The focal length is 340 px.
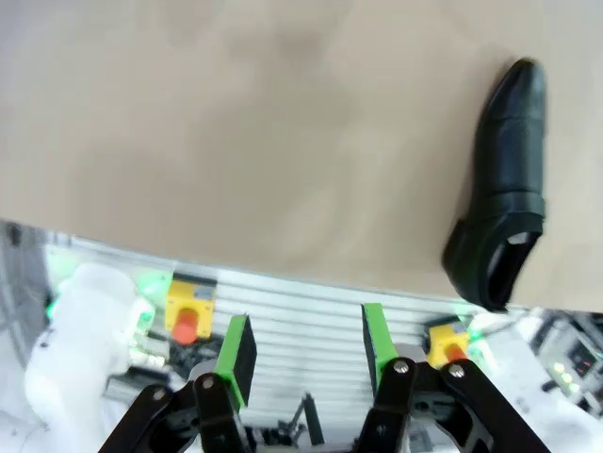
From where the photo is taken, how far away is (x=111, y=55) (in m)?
0.26

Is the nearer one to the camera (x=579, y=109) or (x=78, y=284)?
(x=579, y=109)

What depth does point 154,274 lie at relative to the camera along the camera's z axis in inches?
20.19

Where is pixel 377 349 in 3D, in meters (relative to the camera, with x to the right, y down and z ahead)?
(0.025, 0.039, 0.109)

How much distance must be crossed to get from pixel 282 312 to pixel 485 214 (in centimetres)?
38.3

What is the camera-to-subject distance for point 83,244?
47.9cm

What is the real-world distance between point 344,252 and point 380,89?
180 millimetres

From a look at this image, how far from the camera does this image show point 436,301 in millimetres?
610

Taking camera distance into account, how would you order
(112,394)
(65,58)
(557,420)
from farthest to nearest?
(112,394)
(557,420)
(65,58)

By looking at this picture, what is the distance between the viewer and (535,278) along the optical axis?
447 millimetres

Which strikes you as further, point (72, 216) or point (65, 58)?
point (72, 216)

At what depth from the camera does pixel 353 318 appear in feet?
1.98

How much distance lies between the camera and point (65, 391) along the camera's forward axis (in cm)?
30.6

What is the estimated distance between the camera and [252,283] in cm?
54.7

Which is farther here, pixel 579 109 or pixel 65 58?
pixel 579 109

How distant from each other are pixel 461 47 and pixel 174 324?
505 millimetres

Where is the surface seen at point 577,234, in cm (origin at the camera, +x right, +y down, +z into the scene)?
(43.5, 0.4, 42.0)

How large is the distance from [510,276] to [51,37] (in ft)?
1.78

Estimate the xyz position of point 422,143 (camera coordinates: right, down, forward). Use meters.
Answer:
(0.123, -0.091, 0.333)

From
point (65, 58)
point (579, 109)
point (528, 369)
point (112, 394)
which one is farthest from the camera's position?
point (112, 394)

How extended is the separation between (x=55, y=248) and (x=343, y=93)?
51.2 centimetres

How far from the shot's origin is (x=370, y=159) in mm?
336

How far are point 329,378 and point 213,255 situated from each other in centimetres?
44.8
